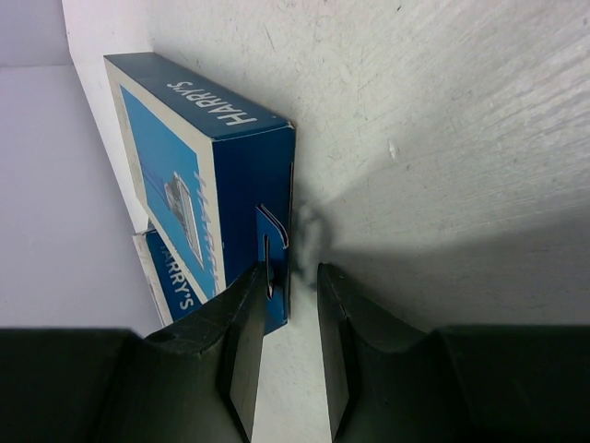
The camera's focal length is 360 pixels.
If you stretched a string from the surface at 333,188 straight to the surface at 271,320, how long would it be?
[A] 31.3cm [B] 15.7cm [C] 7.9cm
[C]
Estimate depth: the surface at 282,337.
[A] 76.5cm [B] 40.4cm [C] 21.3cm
[C]
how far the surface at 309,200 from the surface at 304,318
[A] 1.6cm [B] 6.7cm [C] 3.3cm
[B]
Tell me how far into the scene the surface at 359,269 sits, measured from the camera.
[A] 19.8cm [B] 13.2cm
[B]
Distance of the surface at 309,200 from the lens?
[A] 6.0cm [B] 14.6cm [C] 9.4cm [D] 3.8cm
[B]
